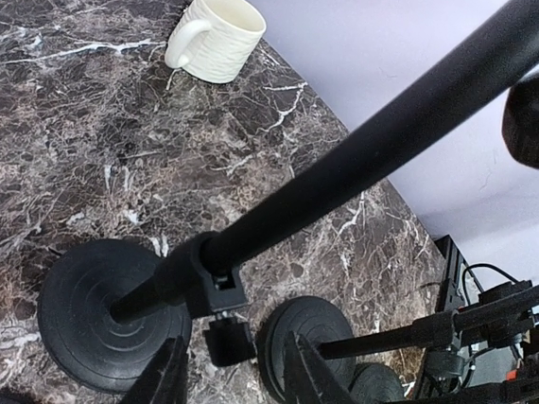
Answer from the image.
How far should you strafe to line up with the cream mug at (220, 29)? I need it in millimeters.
Left 12 millimetres

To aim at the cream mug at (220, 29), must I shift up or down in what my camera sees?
Up

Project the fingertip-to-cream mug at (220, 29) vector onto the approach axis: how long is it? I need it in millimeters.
301 millimetres

